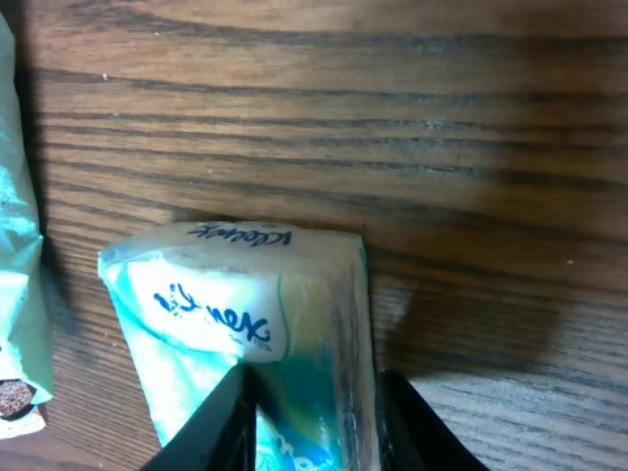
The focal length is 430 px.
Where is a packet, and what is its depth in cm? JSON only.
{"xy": [237, 292], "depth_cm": 8.2}
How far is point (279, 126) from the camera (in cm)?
8.8
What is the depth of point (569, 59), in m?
0.066
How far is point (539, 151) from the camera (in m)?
0.072
